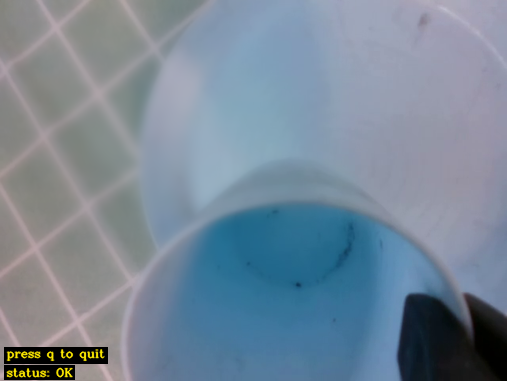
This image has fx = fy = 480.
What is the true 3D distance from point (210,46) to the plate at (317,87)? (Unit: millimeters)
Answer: Best guess: 59 millimeters.
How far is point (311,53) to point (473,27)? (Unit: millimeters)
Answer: That's roughly 74 millimeters.
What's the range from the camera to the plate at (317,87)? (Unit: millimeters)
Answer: Roughly 238 millimeters from the viewpoint.
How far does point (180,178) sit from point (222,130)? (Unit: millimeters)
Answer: Straight line: 33 millimeters.
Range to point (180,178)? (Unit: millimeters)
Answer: It's 249 millimeters away.
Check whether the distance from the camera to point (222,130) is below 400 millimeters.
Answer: Yes
